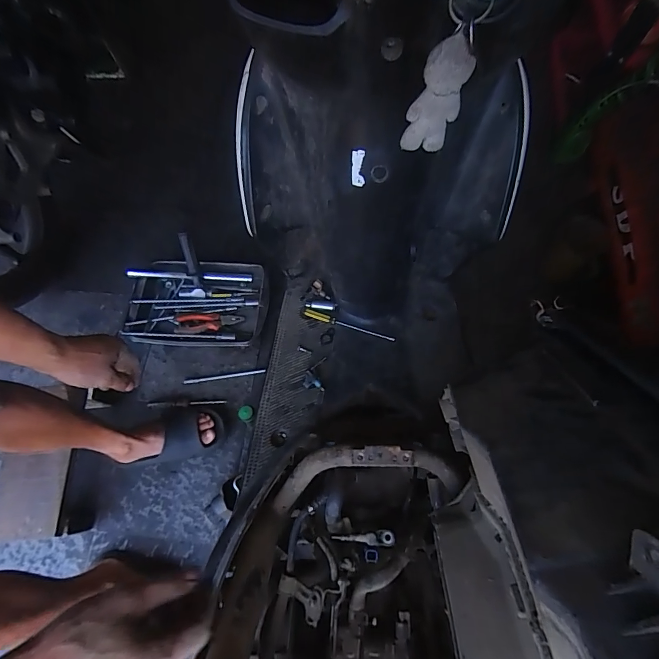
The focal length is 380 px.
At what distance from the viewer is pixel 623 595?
0.176 metres

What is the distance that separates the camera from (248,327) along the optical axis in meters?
1.040

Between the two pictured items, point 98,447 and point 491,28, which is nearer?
point 491,28

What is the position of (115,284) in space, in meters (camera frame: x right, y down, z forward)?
(-0.605, -0.128, 1.106)

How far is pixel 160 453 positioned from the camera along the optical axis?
89.9cm

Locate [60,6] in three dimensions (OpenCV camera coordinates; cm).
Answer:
(-61.2, -73.6, 88.1)

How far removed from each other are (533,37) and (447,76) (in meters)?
0.157

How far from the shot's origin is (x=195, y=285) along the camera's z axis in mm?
1058

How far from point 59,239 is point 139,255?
22.6 cm

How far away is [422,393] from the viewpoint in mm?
679

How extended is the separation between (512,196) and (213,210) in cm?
85.0

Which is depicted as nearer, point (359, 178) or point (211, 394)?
point (359, 178)

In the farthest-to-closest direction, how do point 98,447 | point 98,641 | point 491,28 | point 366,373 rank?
point 98,447 > point 366,373 > point 491,28 > point 98,641

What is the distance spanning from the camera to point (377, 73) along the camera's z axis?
396 mm

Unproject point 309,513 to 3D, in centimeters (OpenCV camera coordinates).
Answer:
(-2.4, 22.2, 46.9)

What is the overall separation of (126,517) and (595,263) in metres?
1.233

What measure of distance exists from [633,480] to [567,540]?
0.177ft

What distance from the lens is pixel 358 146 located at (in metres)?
0.487

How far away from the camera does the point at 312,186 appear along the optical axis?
609 millimetres

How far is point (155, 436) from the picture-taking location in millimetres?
875

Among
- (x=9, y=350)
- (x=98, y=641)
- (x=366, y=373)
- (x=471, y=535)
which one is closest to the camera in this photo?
(x=98, y=641)

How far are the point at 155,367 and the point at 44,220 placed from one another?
0.538 m
